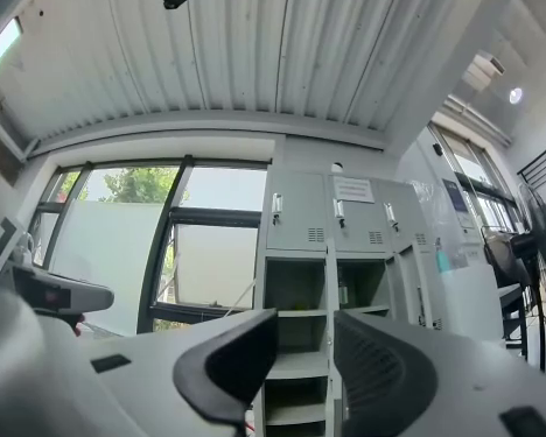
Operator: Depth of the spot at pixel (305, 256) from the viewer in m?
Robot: 0.69 m
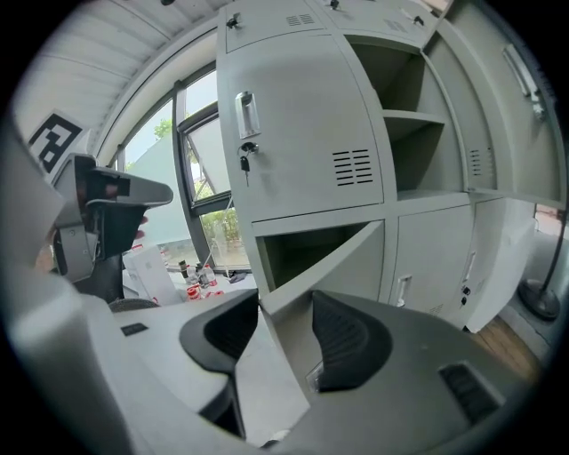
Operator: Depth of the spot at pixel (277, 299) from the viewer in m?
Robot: 0.09 m
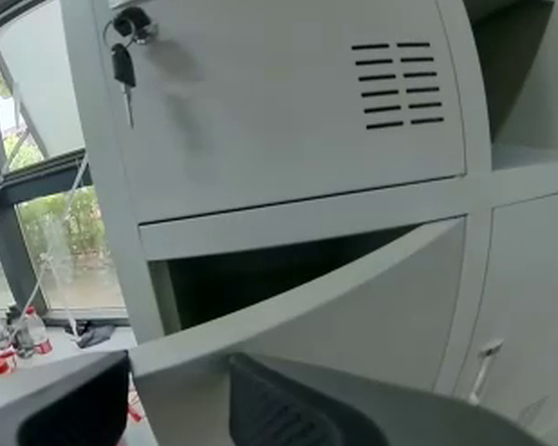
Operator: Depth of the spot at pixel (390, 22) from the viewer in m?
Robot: 0.18 m
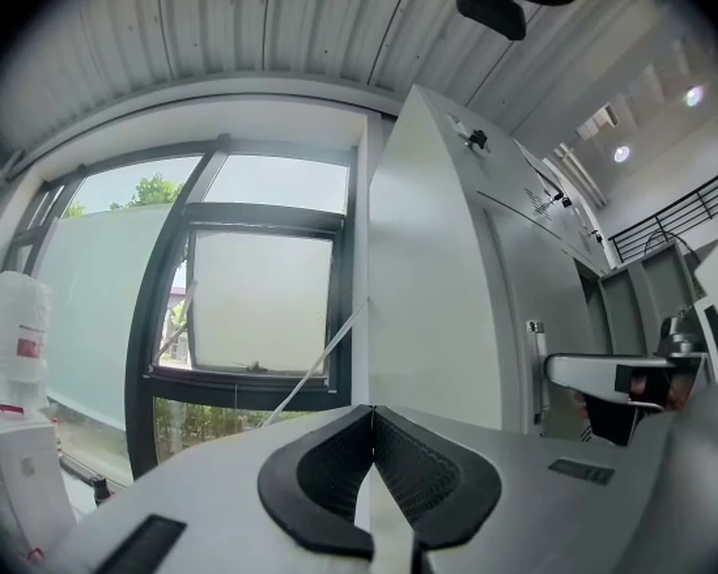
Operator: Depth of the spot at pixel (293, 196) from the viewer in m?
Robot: 1.17 m
